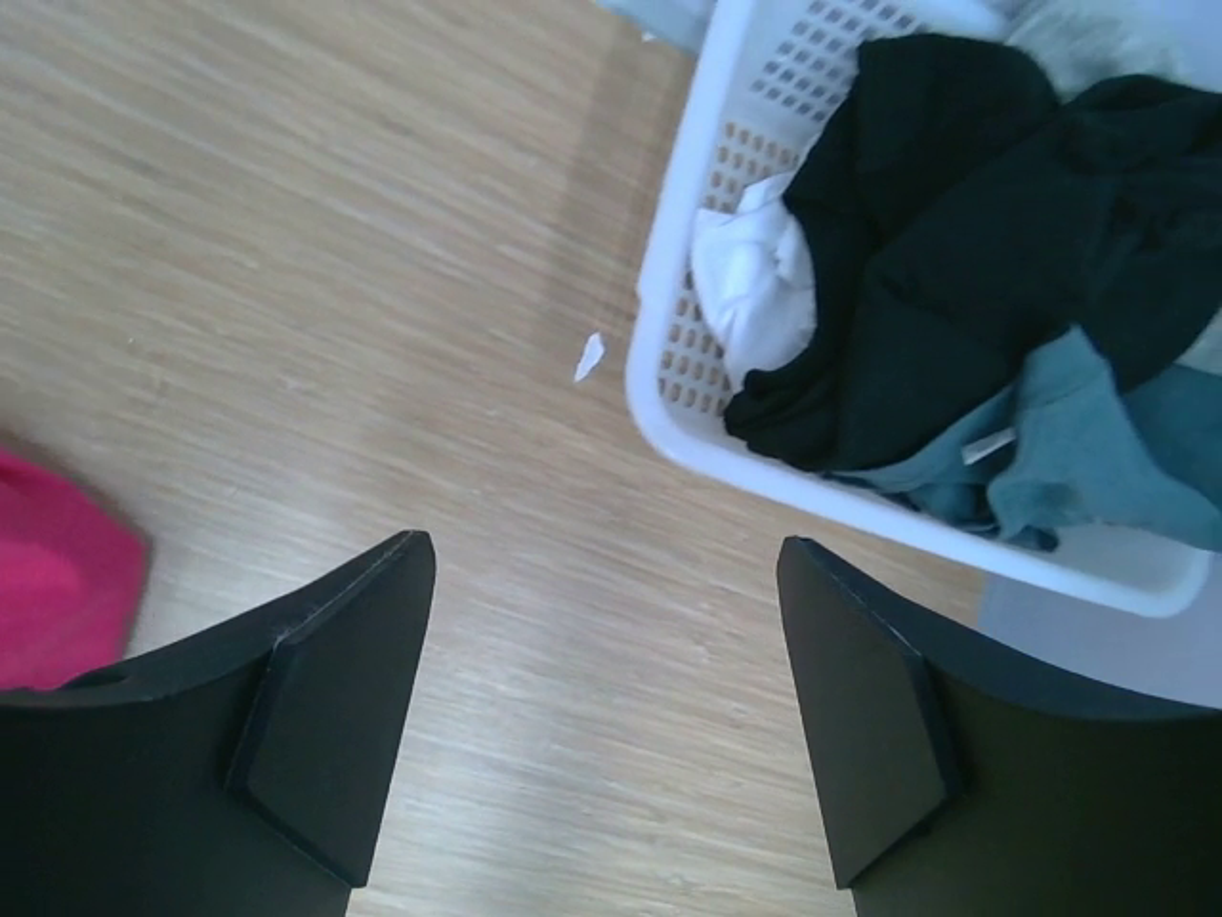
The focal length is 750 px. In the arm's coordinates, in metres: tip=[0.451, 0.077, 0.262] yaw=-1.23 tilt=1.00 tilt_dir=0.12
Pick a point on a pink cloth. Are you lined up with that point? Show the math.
Pink cloth: pixel (69, 562)
Going straight down, the gripper lands at: (454, 532)
Error right in the image: about -0.162 m
Error up in the image: about -0.013 m
Image right, in the arm's axes = (cos(yaw), sin(yaw)) = (cos(-1.23), sin(-1.23)) = (0.334, -0.942)
Image up, in the arm's axes = (-sin(yaw), cos(yaw)) = (0.942, 0.334)
Move = error right * image right + error up * image up = -0.162 * (0.334, -0.942) + (-0.013) * (0.942, 0.334) = (-0.066, 0.148) m
New position = tip + move = (0.451, 0.077) + (-0.066, 0.148) = (0.385, 0.225) m
Distance to move = sqrt((-0.066)^2 + 0.148^2) = 0.162 m
Lined up (within 0.02 m)? 0.162 >= 0.02, so no
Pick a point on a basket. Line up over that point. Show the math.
Basket: pixel (778, 58)
Going straight down, the gripper lands at: (454, 532)
Error right in the image: about 0.158 m
Error up in the image: about 0.257 m
Image right, in the arm's axes = (cos(yaw), sin(yaw)) = (cos(-1.23), sin(-1.23)) = (0.334, -0.942)
Image up, in the arm's axes = (-sin(yaw), cos(yaw)) = (0.942, 0.334)
Move = error right * image right + error up * image up = 0.158 * (0.334, -0.942) + 0.257 * (0.942, 0.334) = (0.295, -0.063) m
New position = tip + move = (0.451, 0.077) + (0.295, -0.063) = (0.746, 0.014) m
Distance to move = sqrt(0.295^2 + (-0.063)^2) = 0.302 m
Lined up before the move (within 0.02 m)? 0.302 >= 0.02, so no
